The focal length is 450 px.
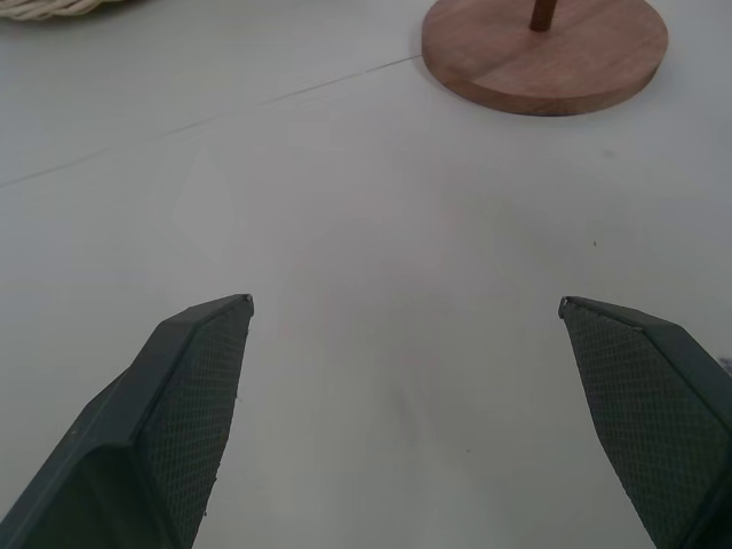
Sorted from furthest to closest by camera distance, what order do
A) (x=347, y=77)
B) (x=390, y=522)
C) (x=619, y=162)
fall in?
(x=347, y=77) > (x=619, y=162) > (x=390, y=522)

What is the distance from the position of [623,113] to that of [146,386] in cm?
27.0

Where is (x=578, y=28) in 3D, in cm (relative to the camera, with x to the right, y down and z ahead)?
(13.0, -15.4, 27.6)

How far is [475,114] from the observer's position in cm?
25.6

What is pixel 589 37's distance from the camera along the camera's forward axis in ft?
0.883

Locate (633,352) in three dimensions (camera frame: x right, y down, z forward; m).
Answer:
(0.045, 0.013, 0.076)

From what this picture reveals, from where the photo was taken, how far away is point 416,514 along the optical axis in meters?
0.137

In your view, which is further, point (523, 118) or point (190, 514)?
point (523, 118)

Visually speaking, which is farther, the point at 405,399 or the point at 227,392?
the point at 405,399

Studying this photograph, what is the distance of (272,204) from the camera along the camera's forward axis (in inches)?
8.99

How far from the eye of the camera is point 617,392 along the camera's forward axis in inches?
3.15

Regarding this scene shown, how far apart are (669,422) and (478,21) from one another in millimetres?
295

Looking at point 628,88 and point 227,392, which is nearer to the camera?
point 227,392

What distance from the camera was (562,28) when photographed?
277 millimetres

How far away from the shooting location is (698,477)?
0.200 feet

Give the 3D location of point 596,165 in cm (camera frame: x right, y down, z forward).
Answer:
(11.5, -5.6, 22.4)

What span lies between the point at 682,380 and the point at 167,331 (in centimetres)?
7.9

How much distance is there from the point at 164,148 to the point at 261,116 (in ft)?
0.197

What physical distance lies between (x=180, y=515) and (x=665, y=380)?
74 mm

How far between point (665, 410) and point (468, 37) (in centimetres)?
27.7

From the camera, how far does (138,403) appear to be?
60 mm

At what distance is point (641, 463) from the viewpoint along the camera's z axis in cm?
7.3

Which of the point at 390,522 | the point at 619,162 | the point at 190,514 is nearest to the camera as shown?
the point at 190,514
